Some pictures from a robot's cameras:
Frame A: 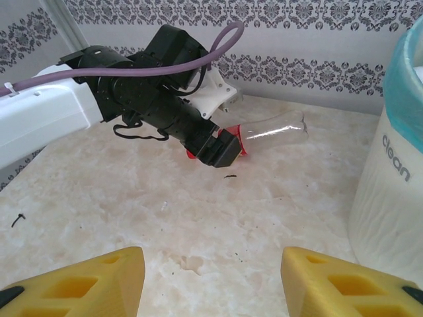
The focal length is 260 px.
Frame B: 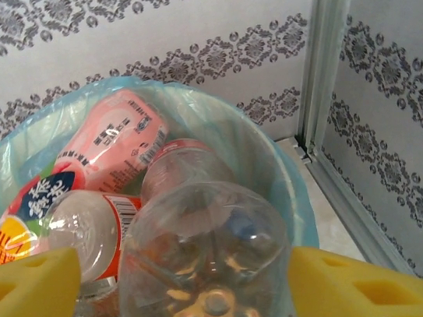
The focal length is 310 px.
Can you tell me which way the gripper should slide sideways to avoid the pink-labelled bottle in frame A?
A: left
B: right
A

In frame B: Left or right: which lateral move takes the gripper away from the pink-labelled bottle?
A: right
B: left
A

